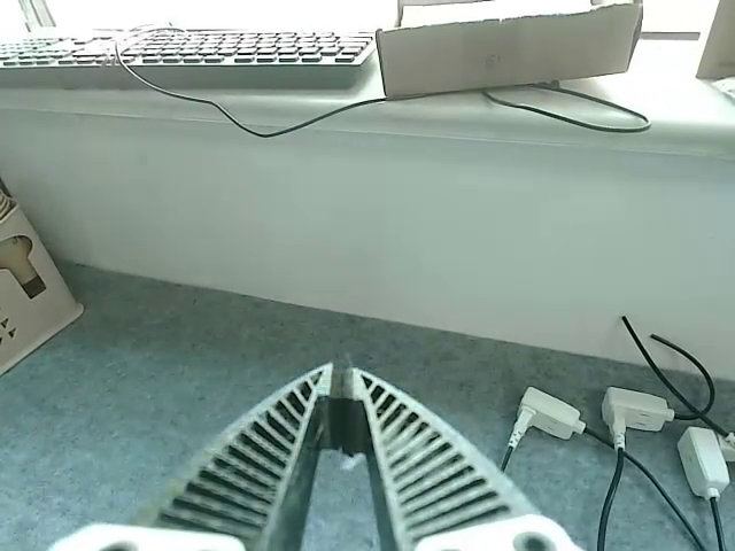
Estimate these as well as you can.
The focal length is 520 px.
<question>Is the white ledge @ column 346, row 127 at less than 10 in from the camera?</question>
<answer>no</answer>
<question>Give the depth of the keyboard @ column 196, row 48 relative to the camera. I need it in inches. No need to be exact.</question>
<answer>18 in</answer>
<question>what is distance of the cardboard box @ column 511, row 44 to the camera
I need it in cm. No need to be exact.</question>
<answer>37 cm</answer>
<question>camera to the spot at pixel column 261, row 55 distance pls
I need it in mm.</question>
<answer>434 mm</answer>
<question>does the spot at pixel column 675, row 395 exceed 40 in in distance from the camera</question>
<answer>no</answer>
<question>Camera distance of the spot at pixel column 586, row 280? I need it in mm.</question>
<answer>473 mm</answer>
